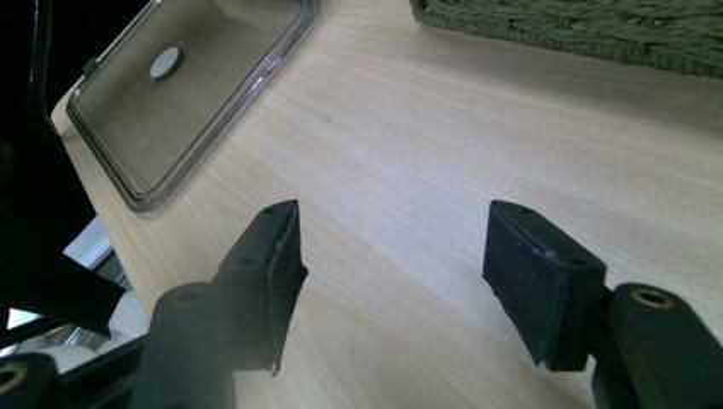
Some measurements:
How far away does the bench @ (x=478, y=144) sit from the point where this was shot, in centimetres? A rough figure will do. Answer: Looks like 16 cm.
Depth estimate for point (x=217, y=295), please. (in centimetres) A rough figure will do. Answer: The camera is 7 cm from point (x=217, y=295).
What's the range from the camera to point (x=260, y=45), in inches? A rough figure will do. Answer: Estimated at 11 in.
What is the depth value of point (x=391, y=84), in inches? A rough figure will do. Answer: That's 8 in.
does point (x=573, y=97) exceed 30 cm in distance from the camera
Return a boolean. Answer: False
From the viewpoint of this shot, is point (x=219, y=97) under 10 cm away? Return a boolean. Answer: False
